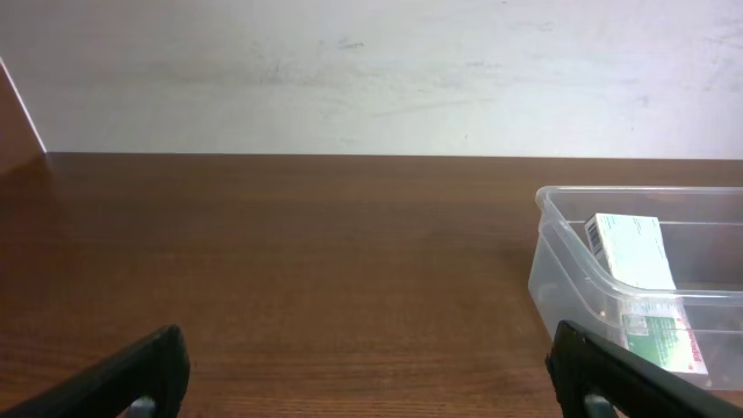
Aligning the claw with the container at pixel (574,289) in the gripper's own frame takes 13.7 centimeters right and 8.8 centimeters down.
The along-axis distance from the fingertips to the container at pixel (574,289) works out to 13.3 centimeters.
